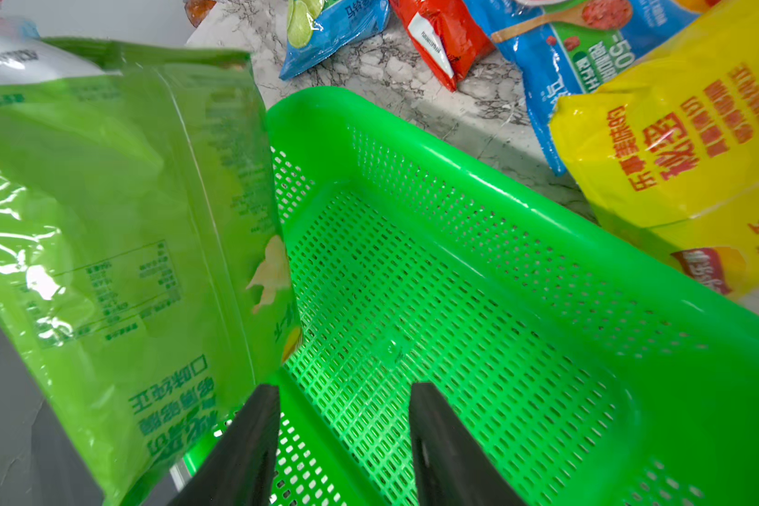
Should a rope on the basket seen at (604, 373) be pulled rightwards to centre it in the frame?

no

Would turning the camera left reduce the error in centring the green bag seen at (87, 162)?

yes

